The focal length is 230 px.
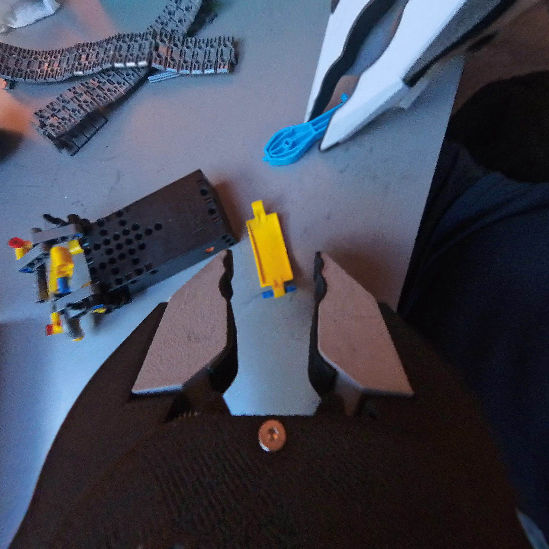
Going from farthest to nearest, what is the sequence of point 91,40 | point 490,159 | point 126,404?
point 490,159
point 91,40
point 126,404

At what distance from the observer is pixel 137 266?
0.163 m

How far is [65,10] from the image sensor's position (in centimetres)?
25.8

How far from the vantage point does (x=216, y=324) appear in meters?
0.082

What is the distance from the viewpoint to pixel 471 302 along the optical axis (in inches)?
6.46

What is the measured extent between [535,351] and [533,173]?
482mm

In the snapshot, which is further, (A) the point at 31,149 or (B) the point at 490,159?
(B) the point at 490,159

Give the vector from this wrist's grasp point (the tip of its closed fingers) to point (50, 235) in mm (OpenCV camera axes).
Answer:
(-158, -13, 10)

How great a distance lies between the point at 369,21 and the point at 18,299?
33.4 centimetres

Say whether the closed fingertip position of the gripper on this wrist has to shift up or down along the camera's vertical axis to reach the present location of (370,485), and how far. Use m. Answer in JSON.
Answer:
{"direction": "down", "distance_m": 0.054}

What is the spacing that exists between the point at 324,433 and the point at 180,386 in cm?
3.9

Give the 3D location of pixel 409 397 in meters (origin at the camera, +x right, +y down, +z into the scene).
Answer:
(0.036, 0.032, 0.061)

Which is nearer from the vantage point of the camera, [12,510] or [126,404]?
[126,404]

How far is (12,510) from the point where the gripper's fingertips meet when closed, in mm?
267

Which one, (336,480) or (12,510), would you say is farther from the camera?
(12,510)

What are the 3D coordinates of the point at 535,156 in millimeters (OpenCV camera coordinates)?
(462, -208, 408)

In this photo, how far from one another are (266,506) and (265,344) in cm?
12.6

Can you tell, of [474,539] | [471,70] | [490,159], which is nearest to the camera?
[474,539]

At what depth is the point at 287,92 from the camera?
201mm

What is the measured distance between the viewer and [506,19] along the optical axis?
131 mm

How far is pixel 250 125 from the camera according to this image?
0.200 m

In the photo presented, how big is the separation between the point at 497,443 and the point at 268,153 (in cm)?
23.9

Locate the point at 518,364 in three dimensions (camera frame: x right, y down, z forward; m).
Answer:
(0.140, 0.052, 0.132)

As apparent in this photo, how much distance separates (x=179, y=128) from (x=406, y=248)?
21.9 cm

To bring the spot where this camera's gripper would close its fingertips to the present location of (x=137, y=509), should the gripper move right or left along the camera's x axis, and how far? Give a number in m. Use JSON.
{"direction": "left", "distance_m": 0.024}

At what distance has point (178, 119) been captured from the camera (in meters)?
0.211

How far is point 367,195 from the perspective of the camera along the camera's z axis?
0.578ft
